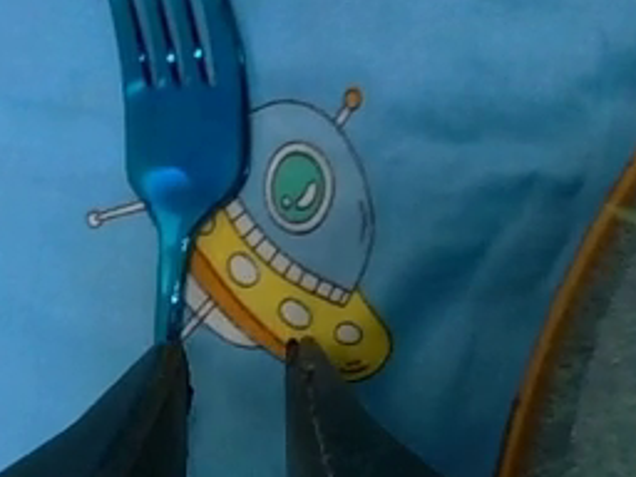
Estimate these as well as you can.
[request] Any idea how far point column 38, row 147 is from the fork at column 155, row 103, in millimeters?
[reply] 27mm
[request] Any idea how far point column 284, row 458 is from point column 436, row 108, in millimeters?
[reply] 59mm
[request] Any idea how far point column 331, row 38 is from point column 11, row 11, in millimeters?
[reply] 64mm
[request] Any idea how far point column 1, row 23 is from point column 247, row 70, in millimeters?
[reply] 53mm
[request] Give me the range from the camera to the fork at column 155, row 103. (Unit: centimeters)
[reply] 16.0cm
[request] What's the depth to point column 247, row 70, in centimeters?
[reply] 15.4cm
